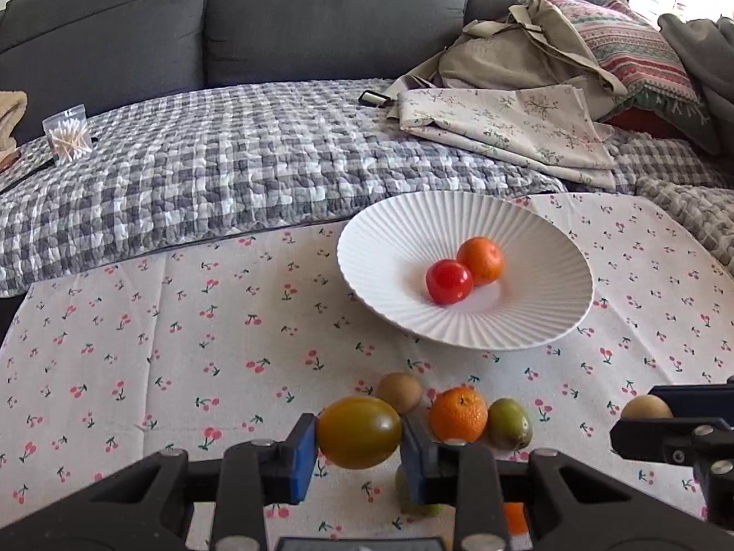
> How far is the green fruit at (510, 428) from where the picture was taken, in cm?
approximately 24.0 centimeters
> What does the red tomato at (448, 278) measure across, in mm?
approximately 37 millimeters
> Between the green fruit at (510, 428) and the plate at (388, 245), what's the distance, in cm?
approximately 19.8 centimeters
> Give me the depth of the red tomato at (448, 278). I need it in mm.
approximately 324 millimeters
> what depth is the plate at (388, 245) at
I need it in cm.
approximately 37.0 centimeters
